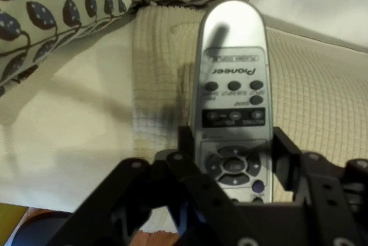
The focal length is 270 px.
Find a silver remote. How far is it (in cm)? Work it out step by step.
Position in the image: (234, 99)
Opposite edges: (193, 101), (272, 101)
Size in pixels = 272 − 193 = 79 px
Physical size ≈ 4.3 cm
Distance from the camera = focal length × physical size / size in pixels = 270 × 4.3 / 79 = 14.7 cm
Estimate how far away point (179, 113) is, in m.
0.20
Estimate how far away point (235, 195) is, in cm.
15.4
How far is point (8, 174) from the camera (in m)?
0.22
